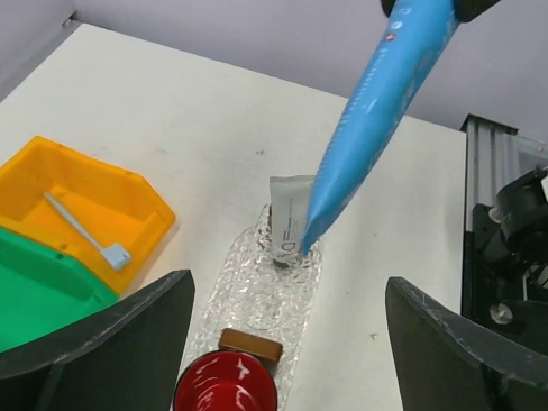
Prompt: Depth-wise, pixel (483,90) or pixel (361,343): which comes first?
Response: Pixel (361,343).

Prompt: Which is more close to camera, pixel (129,26) or pixel (139,394)?
Response: Pixel (139,394).

Prompt: From where this photo was taken, how far away is pixel (348,156)?
Response: Approx. 149 mm.

Prompt: what is distance between pixel (348,156) and pixel (483,90)
Response: Approx. 691 mm.

